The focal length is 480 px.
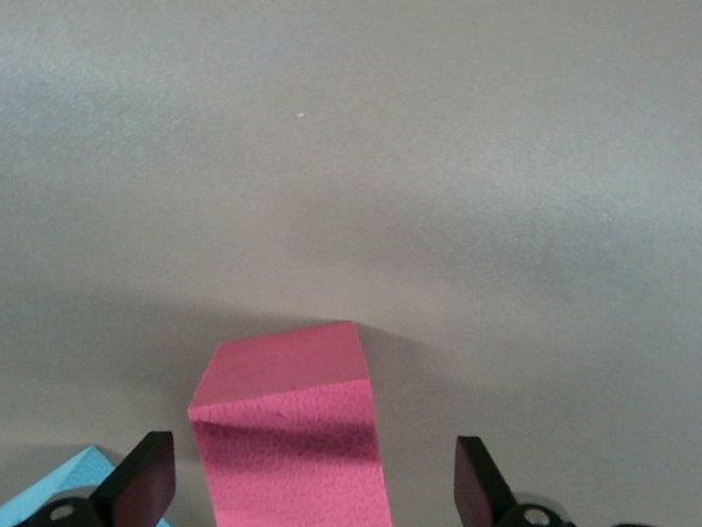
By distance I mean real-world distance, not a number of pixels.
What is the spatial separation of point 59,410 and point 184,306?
0.075 m

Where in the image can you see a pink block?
(293,459)

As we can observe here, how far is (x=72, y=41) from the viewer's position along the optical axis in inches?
7.11

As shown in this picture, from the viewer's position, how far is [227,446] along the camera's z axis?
152mm

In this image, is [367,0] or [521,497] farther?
[521,497]

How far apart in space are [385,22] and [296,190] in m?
0.073

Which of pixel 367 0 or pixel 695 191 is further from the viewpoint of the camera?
pixel 695 191

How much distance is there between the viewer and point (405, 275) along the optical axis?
0.206 m

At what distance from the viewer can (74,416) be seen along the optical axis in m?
0.209

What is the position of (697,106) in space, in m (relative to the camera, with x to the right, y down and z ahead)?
(0.144, -0.065, 0.201)

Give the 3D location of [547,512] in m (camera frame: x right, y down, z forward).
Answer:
(0.043, 0.055, 0.103)

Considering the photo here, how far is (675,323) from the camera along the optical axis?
8.62 inches

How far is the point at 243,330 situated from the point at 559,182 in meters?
0.149

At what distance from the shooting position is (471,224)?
0.204 meters

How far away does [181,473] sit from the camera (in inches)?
8.56

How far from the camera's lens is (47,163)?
0.188 m

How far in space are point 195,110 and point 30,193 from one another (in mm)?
75

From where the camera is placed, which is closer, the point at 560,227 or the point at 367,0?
the point at 367,0
